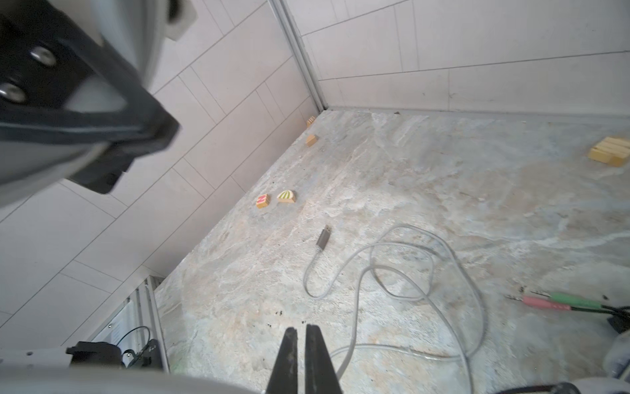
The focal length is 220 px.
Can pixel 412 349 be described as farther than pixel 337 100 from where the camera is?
No

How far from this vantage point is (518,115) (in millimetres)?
416

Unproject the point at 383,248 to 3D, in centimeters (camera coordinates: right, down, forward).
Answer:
(10.9, 7.9, 36.5)

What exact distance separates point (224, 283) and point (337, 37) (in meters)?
0.616

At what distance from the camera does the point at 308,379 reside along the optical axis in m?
0.063

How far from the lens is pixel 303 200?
0.522m

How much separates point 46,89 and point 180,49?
0.536 meters

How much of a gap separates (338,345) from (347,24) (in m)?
0.619

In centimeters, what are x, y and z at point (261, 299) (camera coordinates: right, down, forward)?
(-10.0, 17.8, 39.8)

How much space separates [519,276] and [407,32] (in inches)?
17.63

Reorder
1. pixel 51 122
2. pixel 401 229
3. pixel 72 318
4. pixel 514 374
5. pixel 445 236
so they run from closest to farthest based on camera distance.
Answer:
pixel 51 122 → pixel 514 374 → pixel 445 236 → pixel 401 229 → pixel 72 318

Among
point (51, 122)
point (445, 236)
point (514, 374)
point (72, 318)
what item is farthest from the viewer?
point (72, 318)

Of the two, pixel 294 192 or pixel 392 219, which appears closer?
pixel 392 219

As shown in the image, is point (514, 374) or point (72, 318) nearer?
point (514, 374)

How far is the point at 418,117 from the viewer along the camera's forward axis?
52.7 centimetres

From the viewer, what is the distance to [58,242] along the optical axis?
461 mm

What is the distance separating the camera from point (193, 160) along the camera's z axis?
0.600m

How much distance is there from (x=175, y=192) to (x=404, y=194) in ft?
1.862

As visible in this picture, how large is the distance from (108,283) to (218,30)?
0.660 meters

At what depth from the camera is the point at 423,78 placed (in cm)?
51.8

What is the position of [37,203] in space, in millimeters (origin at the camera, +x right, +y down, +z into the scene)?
(-573, 11, 428)

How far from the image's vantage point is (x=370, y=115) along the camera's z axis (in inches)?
24.29

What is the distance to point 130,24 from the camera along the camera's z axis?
0.103 meters
